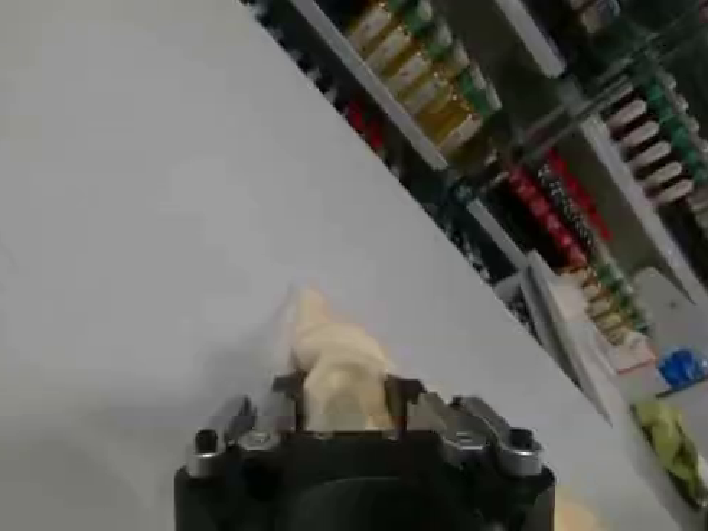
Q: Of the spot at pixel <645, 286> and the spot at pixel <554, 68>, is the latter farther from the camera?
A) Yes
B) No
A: B
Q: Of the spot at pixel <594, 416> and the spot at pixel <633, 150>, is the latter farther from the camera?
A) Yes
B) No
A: A
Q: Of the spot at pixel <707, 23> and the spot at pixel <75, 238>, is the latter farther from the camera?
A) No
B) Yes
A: A
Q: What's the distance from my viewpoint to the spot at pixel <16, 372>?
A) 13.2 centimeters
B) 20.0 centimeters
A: A
